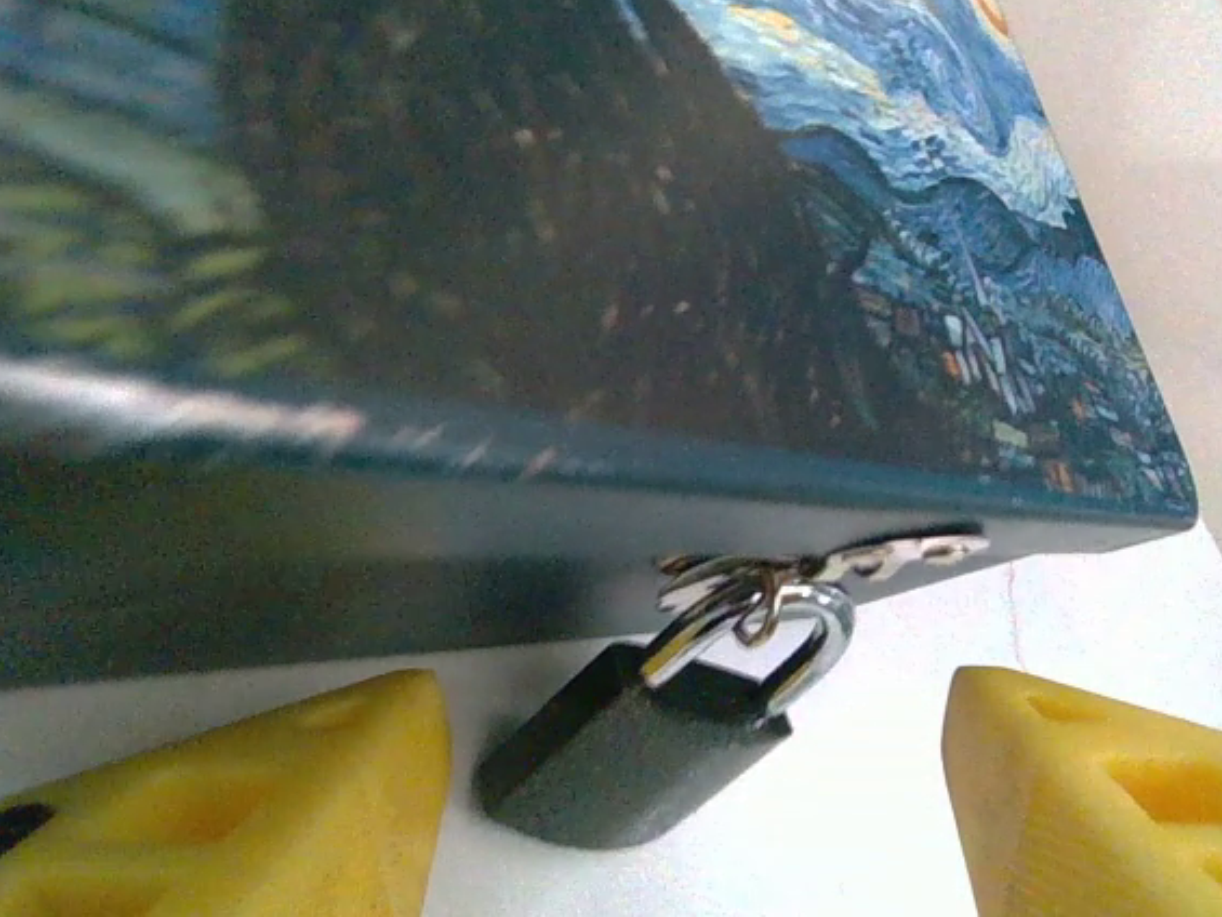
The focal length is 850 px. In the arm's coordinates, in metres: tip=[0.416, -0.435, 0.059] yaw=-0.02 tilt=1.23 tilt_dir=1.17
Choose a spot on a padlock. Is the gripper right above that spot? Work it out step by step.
Padlock: pixel (652, 727)
Going straight down, the gripper lands at: (620, 733)
Offset right in the picture: about 0.003 m
Offset up in the picture: about 0.001 m
Picture right, in the arm's axes = (cos(yaw), sin(yaw)) = (cos(-0.02), sin(-0.02)) = (1.000, -0.020)
Picture up, in the arm's axes = (-sin(yaw), cos(yaw)) = (0.020, 1.000)
Move = offset right * picture right + offset up * picture up = 0.003 * (1.000, -0.020) + 0.001 * (0.020, 1.000) = (0.003, 0.001) m
Goal = tip + move = (0.416, -0.435) + (0.003, 0.001) = (0.419, -0.434) m
Distance to move = sqrt(0.003^2 + 0.001^2) = 0.003 m
Lined up (within 0.02 m)? 0.003 < 0.02, so yes
